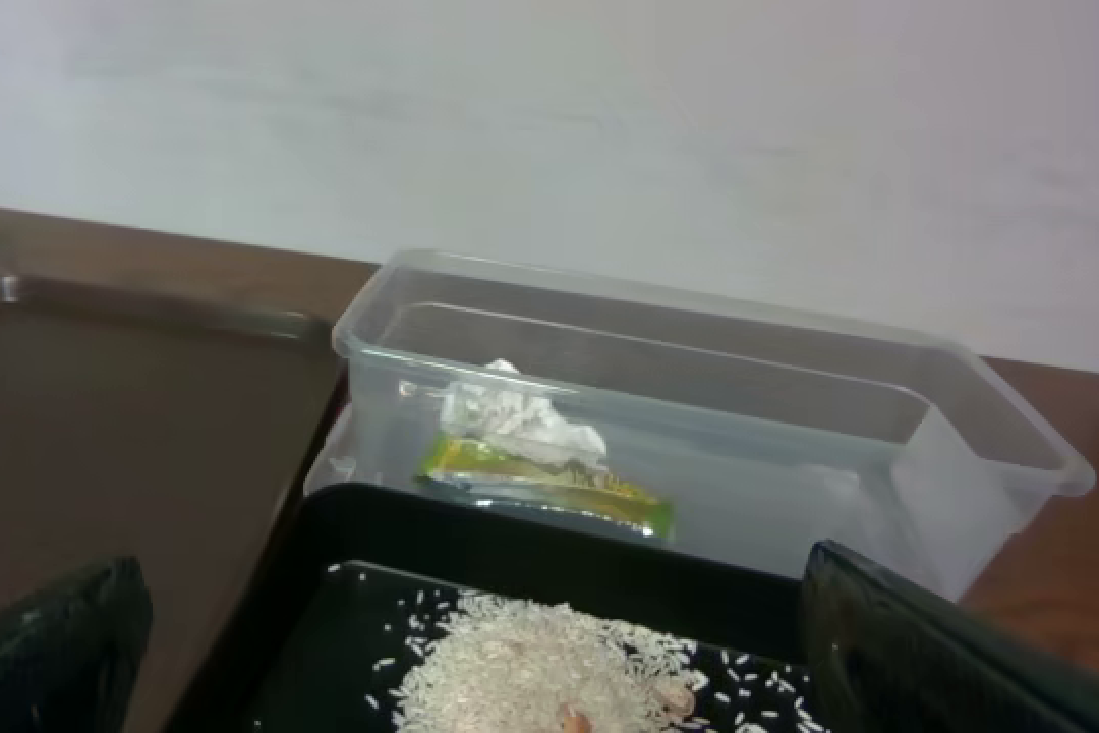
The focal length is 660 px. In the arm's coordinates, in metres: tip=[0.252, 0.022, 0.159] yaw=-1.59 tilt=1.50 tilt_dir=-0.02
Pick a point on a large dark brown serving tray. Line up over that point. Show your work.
Large dark brown serving tray: at (66, 424)
Going straight down, the gripper lands: below the picture
Offset right in the picture ~ -0.217 m
Offset up in the picture ~ 0.246 m
Picture right, in the arm's axes = (cos(yaw), sin(yaw)) = (cos(-1.59), sin(-1.59)) = (-0.019, -1.000)
Picture up, in the arm's axes = (-sin(yaw), cos(yaw)) = (1.000, -0.019)
Move = offset right * picture right + offset up * picture up = -0.217 * (-0.019, -1.000) + 0.246 * (1.000, -0.019) = (0.250, 0.212) m
New position = tip + move = (0.252, 0.022) + (0.250, 0.212) = (0.502, 0.234) m
Distance to move = sqrt(0.250**2 + 0.212**2) = 0.328 m
Lined up already (within 0.02 m)? 0.328 >= 0.02, so no
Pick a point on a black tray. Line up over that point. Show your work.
Black tray: at (287, 679)
Going straight down, the gripper lands: below the picture
Offset right in the picture ~ -0.055 m
Offset up in the picture ~ 0.100 m
Picture right, in the arm's axes = (cos(yaw), sin(yaw)) = (cos(-1.59), sin(-1.59)) = (-0.019, -1.000)
Picture up, in the arm's axes = (-sin(yaw), cos(yaw)) = (1.000, -0.019)
Move = offset right * picture right + offset up * picture up = -0.055 * (-0.019, -1.000) + 0.100 * (1.000, -0.019) = (0.101, 0.053) m
New position = tip + move = (0.252, 0.022) + (0.101, 0.053) = (0.353, 0.075) m
Distance to move = sqrt(0.101**2 + 0.053**2) = 0.114 m
Lined up already (within 0.02 m)? 0.114 >= 0.02, so no
